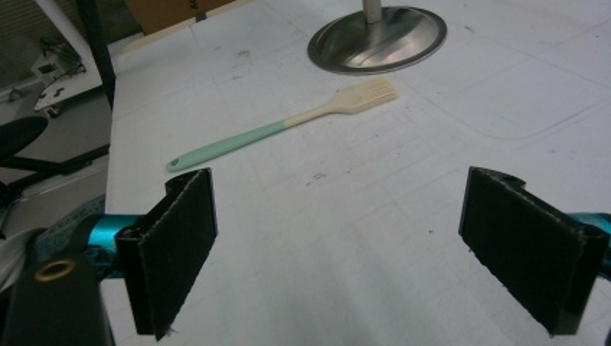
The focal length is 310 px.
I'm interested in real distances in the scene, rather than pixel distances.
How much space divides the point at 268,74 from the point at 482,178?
0.290 m

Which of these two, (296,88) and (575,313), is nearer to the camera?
(575,313)

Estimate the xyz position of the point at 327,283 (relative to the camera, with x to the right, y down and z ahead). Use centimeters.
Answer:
(1.3, 6.0, 17.1)

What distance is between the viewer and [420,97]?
10.20 inches

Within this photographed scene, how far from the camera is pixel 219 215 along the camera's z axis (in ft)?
0.723

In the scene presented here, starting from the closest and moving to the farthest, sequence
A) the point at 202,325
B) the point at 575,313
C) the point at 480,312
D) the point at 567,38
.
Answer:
the point at 575,313 < the point at 480,312 < the point at 202,325 < the point at 567,38

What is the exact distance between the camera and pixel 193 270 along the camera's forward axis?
86mm

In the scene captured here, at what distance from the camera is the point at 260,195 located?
225 millimetres

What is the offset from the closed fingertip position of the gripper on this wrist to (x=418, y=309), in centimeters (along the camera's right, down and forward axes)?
(4.7, 5.8, 4.0)

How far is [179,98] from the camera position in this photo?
0.348 meters

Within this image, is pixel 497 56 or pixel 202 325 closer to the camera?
pixel 202 325

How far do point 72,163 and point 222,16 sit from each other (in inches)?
51.54

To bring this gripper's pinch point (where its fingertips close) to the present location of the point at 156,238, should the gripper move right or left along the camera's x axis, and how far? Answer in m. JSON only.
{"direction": "left", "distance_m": 0.042}

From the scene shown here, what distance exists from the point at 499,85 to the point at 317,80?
15.7cm

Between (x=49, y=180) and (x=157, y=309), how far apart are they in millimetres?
1733

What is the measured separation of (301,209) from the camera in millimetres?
208

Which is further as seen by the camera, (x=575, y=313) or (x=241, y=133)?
(x=241, y=133)

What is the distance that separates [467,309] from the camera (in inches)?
5.80

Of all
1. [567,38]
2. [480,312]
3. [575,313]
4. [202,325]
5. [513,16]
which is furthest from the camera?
[513,16]

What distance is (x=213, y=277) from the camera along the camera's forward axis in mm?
189

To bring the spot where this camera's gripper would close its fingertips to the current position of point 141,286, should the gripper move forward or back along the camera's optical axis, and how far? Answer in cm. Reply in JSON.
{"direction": "back", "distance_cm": 4.6}

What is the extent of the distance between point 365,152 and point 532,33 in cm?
20.5

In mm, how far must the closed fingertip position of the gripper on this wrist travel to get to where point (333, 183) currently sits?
105

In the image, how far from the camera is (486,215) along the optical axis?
0.085 meters

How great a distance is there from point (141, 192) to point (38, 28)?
8.750 feet

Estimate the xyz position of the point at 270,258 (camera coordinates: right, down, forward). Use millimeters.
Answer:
(-21, 52, 189)

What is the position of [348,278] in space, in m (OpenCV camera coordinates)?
(0.024, 0.057, 0.170)
